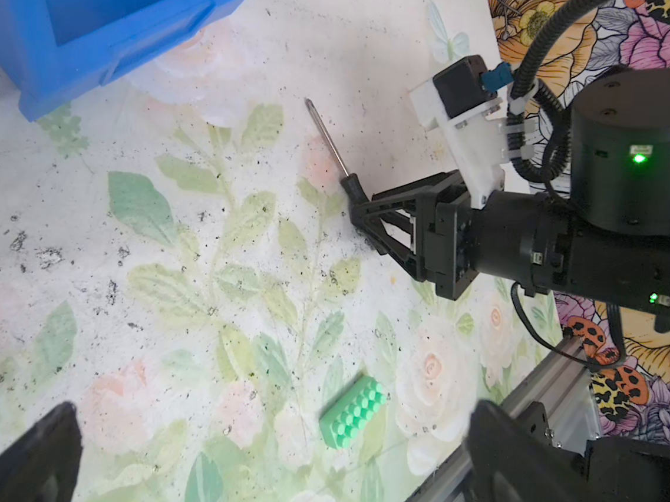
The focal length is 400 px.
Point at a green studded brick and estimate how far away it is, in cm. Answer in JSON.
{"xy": [352, 412], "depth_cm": 29.8}
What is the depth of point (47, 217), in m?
0.209
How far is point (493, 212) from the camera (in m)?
0.264
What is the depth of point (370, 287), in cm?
35.5
